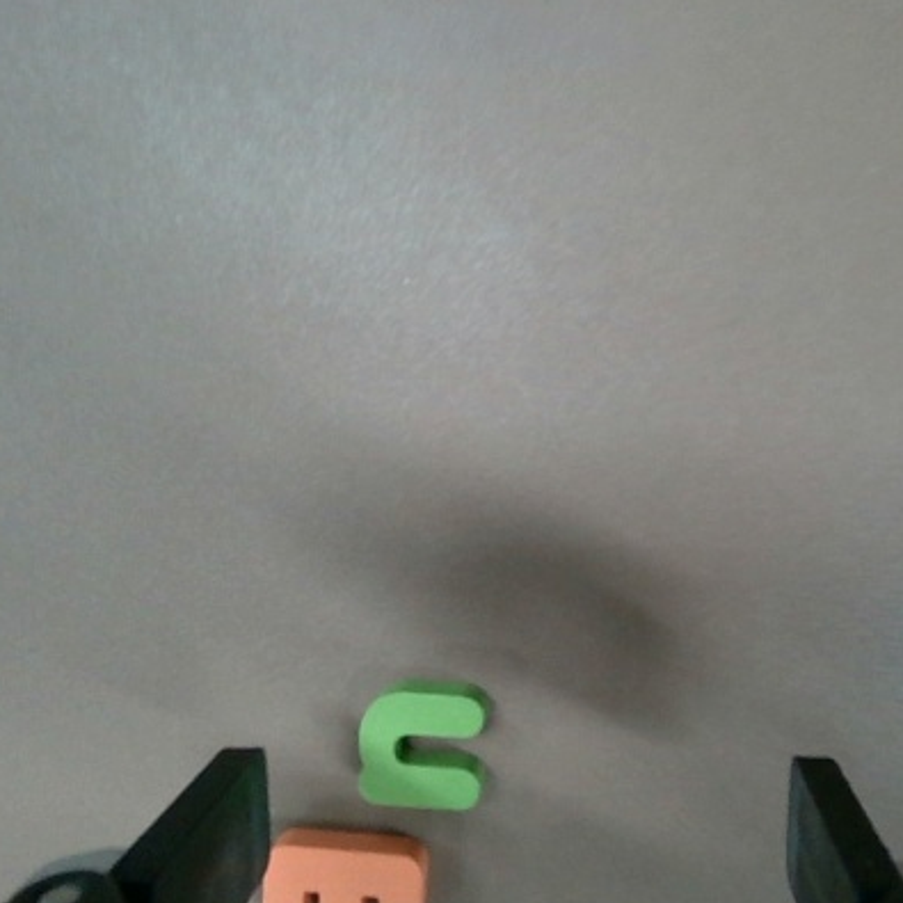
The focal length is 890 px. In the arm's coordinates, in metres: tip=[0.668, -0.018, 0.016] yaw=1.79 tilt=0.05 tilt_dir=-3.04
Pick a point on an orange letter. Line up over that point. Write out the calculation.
Orange letter: at (332, 869)
Spot straight below the gripper: (535, 758)
Offset right in the picture ≈ -0.041 m
Offset up in the picture ≈ -0.020 m
Picture right, in the arm's axes = (cos(yaw), sin(yaw)) = (cos(1.79), sin(1.79)) = (-0.217, 0.976)
Picture up, in the arm's axes = (-sin(yaw), cos(yaw)) = (-0.976, -0.217)
Move = offset right * picture right + offset up * picture up = -0.041 * (-0.217, 0.976) + (-0.020) * (-0.976, -0.217) = (0.028, -0.036) m
Target = tip + move = (0.668, -0.018) + (0.028, -0.036) = (0.696, -0.054) m
Distance to move = sqrt(0.028^2 + (-0.036)^2) = 0.046 m
Lined up to begin with (within 0.02 m)? 0.046 >= 0.02, so no
